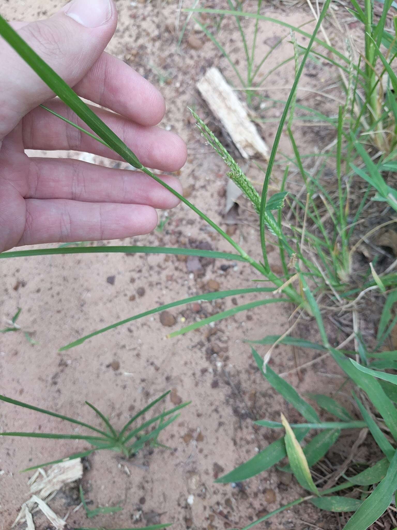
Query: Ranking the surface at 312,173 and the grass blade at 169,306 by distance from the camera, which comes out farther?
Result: Looks like the surface at 312,173.
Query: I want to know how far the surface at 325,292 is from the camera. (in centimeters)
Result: About 32cm.
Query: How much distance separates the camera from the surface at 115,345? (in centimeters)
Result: 35cm or so.
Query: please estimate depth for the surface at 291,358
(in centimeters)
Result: Depth: 33cm.
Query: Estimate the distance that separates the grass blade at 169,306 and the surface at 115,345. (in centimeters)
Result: Around 12cm, point to point.
